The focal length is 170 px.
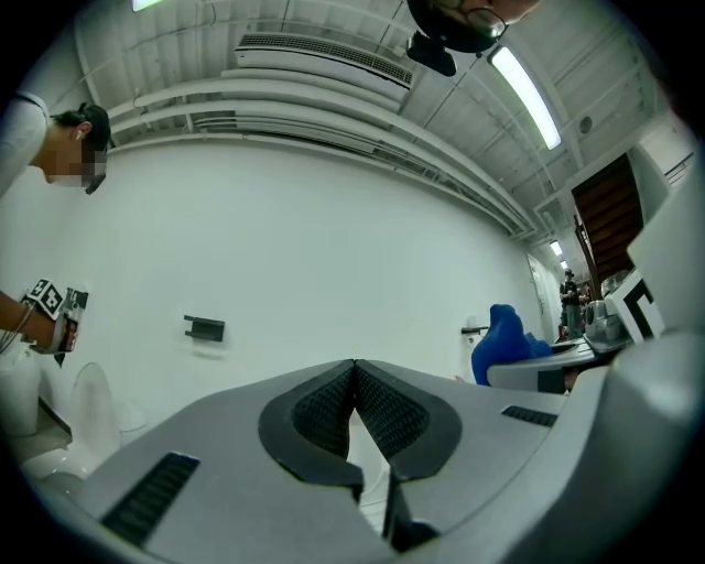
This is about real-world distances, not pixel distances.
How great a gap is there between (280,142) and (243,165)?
39.2cm

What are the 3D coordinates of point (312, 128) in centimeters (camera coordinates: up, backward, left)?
(139.0, -117.8, 35.6)

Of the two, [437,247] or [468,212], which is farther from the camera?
[468,212]

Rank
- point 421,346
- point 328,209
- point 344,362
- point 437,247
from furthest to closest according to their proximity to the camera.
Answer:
point 437,247 > point 328,209 > point 421,346 > point 344,362

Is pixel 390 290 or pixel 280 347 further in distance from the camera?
pixel 390 290

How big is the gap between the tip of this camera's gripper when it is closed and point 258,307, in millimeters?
858

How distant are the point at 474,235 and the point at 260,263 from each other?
2338mm

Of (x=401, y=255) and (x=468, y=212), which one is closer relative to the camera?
(x=401, y=255)

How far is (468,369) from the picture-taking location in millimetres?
1117

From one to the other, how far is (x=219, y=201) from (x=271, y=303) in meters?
0.834

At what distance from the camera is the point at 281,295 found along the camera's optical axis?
865 mm

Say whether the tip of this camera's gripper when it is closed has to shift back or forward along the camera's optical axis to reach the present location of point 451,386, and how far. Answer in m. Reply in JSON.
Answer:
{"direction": "back", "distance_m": 0.040}

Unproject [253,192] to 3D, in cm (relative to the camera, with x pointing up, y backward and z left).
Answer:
(63.8, -101.4, 70.2)

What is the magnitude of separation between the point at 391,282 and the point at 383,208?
2.229 ft

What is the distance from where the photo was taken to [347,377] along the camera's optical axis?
0.097 m

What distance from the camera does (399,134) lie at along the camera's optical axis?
58.21 inches

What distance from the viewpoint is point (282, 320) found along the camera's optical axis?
82.5 cm

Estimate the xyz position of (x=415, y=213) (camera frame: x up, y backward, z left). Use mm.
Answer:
(661, -1499, -629)

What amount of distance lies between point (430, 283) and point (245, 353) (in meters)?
1.323

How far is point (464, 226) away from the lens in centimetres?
177.8

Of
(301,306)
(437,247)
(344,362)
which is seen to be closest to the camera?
(344,362)

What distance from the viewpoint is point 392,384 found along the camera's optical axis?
0.249ft

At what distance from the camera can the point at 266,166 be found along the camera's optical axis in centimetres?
112.3

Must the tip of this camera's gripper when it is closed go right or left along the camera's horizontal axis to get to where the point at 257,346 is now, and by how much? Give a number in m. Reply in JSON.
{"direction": "left", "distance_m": 0.482}

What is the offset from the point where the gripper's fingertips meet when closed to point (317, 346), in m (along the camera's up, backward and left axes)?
(-0.298, -0.730, 0.187)

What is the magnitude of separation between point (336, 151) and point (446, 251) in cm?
140.2

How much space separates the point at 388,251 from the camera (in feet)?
3.979
